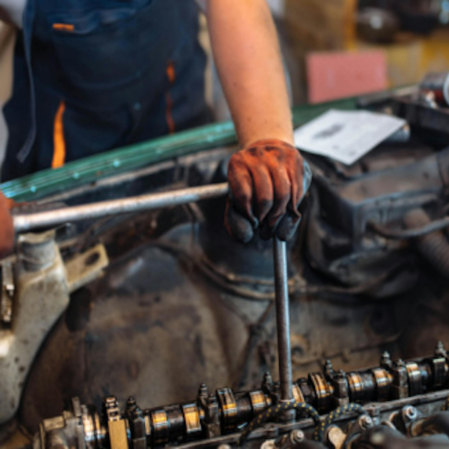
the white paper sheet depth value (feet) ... 6
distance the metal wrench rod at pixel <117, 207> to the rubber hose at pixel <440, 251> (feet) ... 2
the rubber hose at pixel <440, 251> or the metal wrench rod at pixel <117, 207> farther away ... rubber hose
